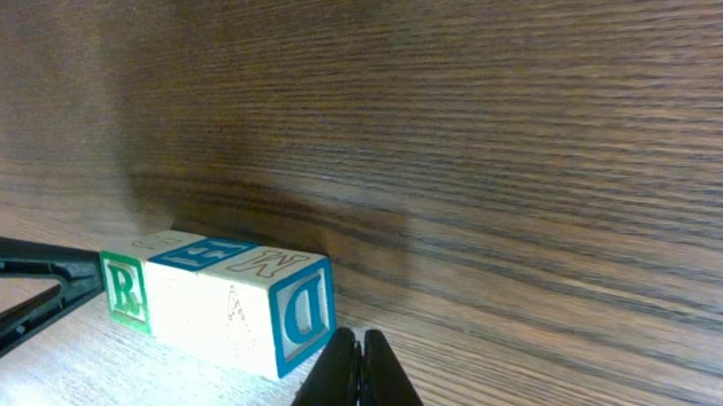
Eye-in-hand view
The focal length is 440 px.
> What's the depth of the end block at (x=302, y=312) in this frame? I need it in cm. Answer in JSON.
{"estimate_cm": 13.1}
